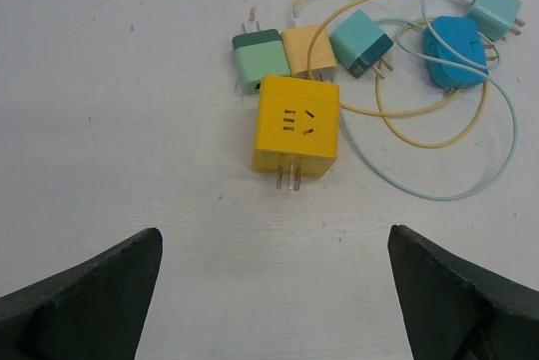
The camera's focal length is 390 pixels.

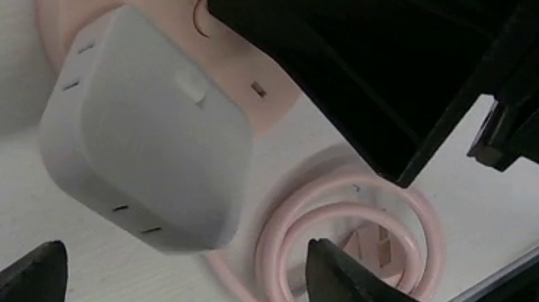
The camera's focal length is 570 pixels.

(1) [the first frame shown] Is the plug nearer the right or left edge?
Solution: right
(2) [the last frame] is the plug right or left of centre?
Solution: left
